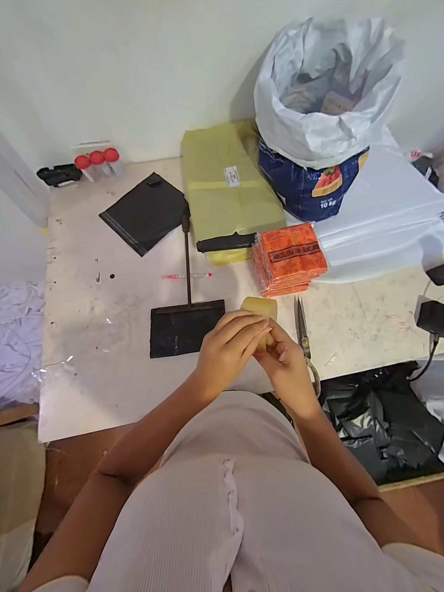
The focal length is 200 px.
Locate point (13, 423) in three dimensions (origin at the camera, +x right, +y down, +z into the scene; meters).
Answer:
(-1.153, 0.707, 1.099)

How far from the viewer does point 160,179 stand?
67.7cm

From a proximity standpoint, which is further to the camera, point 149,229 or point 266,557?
point 149,229

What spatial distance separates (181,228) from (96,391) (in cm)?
49.4

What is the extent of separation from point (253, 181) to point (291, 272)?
0.33 m

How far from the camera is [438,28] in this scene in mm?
620

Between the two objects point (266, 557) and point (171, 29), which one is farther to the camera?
point (171, 29)

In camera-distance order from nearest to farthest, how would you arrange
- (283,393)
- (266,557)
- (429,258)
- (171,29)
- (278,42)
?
(266,557), (283,393), (278,42), (171,29), (429,258)

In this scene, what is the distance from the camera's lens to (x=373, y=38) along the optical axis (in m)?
0.42

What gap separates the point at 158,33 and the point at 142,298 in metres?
0.65

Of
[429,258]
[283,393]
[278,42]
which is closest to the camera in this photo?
[283,393]

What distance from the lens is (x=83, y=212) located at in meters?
0.63

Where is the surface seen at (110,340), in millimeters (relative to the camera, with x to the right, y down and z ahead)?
(-293, 117, 522)

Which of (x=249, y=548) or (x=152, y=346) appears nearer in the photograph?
(x=249, y=548)

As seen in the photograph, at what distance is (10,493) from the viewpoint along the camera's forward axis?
1.02 metres

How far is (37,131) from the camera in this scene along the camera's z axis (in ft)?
1.83

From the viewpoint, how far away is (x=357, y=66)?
452 millimetres

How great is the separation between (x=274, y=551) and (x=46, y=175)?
0.96m

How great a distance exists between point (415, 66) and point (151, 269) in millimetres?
1158

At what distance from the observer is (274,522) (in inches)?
6.77

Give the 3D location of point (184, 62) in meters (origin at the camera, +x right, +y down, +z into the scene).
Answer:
(-0.100, -0.629, 0.535)

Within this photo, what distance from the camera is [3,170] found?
1.639 feet

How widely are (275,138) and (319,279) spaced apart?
372mm
